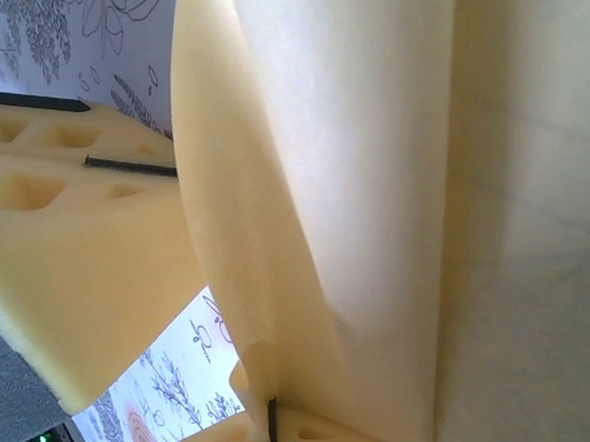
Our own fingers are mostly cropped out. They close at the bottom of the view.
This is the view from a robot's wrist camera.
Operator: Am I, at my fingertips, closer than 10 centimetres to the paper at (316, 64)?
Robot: Yes
